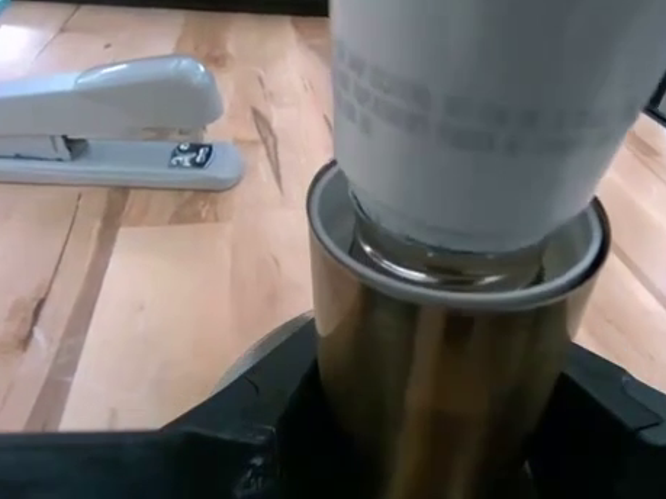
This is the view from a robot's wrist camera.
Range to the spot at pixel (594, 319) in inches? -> I'd estimate 6.6 inches.
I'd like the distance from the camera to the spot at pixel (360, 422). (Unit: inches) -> About 2.8 inches from the camera.
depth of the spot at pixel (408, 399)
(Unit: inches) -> 2.5 inches from the camera.
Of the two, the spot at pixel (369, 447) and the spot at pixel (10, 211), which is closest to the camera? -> That would be the spot at pixel (369, 447).
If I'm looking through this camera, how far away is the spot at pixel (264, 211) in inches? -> About 8.3 inches.
